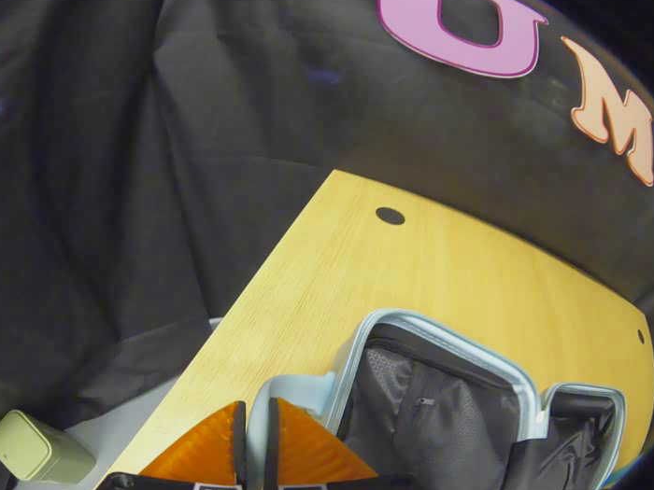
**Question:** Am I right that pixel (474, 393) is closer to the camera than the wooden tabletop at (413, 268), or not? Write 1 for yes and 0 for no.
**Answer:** 1

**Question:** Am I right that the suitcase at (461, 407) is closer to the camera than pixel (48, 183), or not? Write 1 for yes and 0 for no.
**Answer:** 1

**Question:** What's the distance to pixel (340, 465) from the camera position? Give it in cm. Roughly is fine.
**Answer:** Depth: 8 centimeters.

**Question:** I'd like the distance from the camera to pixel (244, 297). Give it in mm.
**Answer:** Roughly 318 millimeters.

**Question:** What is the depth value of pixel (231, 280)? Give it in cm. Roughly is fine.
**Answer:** Depth: 81 centimeters.

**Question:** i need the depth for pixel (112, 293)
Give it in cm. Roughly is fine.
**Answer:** Maybe 54 centimeters.

